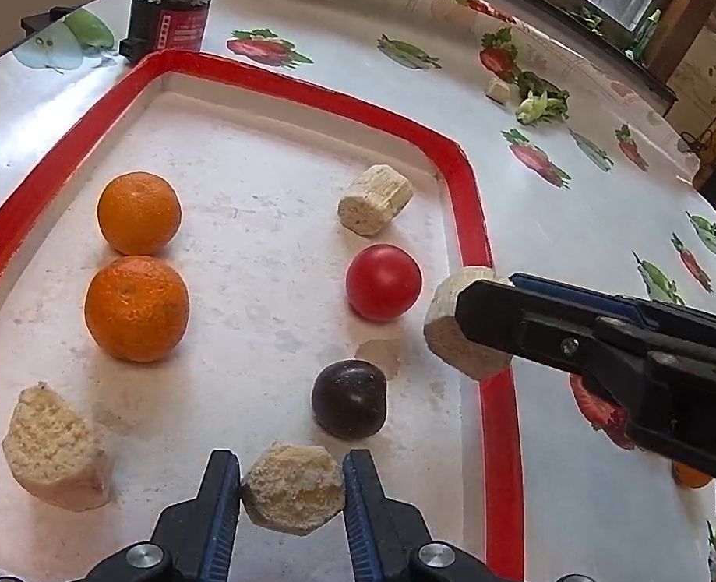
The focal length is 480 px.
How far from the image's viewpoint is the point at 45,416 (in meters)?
0.103

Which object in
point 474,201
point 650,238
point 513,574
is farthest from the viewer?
point 650,238

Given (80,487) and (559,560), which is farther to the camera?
(559,560)

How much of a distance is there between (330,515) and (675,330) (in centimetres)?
13.3

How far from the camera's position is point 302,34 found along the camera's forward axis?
1.431ft

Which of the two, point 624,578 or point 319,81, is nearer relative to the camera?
point 624,578

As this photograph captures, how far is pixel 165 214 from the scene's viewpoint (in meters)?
0.178

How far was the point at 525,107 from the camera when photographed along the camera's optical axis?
1.615 feet

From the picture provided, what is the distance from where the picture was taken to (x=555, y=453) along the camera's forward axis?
209 mm

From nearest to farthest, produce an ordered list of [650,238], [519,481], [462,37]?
[519,481], [650,238], [462,37]

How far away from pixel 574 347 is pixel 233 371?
11.7cm

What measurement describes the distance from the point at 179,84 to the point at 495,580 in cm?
30.8

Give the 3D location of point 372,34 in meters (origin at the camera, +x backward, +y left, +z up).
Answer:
(-0.516, -0.027, 0.306)

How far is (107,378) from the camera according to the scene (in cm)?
14.7

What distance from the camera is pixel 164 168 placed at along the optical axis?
227 mm

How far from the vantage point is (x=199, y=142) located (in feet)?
0.823

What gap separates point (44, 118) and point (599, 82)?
28.27 inches

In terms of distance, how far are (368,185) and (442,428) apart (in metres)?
0.122

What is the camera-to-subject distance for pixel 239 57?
1.158ft

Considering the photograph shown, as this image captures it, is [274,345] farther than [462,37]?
No

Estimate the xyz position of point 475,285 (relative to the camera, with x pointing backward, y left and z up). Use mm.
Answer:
(-143, -36, 2)

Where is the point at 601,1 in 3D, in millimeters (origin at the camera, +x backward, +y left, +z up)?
(-1258, -857, 986)

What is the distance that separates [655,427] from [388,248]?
0.459 ft
